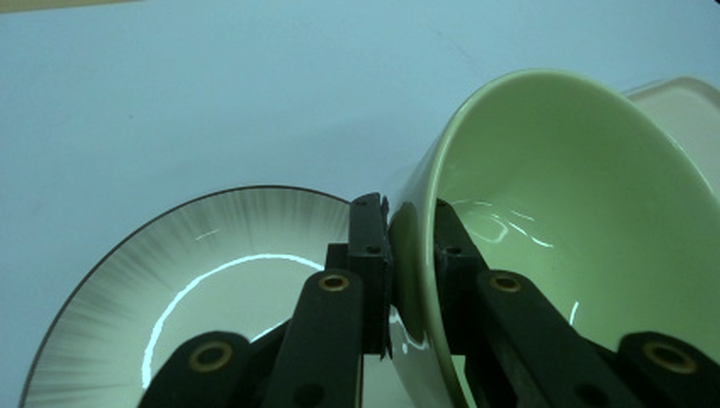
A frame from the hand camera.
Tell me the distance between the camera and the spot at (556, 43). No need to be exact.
Around 377 millimetres.
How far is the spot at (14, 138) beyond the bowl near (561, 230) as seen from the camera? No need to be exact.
The gap is 76 millimetres.
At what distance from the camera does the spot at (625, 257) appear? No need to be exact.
Roughly 122 millimetres from the viewpoint.
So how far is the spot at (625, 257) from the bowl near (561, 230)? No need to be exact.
Best guess: 24 millimetres.
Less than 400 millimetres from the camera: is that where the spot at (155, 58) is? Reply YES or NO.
YES.
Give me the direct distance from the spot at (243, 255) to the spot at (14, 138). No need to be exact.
Roughly 158 millimetres in a straight line.
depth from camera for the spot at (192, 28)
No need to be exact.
The camera is 289 millimetres from the spot at (192, 28).
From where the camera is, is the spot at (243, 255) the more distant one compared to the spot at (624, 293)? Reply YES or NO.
YES.
